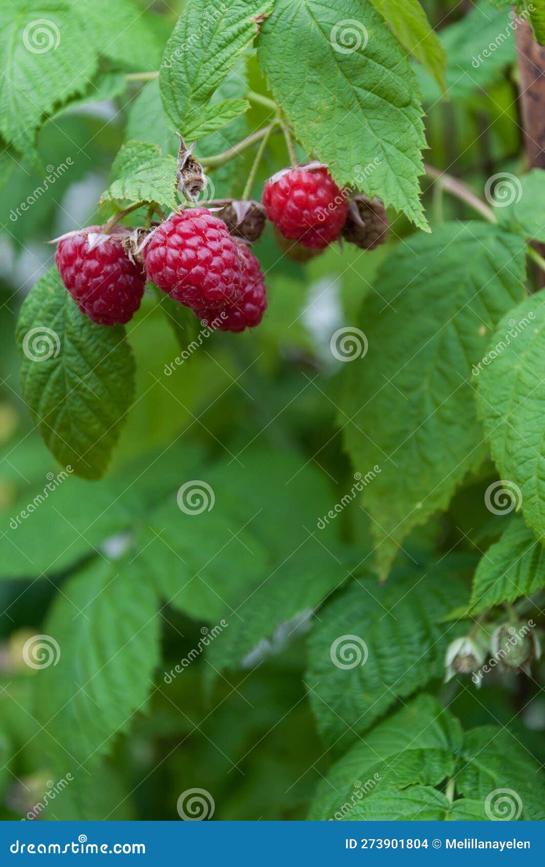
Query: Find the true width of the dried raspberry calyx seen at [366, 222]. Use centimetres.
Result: 1.0
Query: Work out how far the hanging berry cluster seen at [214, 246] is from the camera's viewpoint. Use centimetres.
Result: 23.9
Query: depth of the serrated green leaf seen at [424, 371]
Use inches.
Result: 11.3
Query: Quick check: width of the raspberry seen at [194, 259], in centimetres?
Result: 1.8
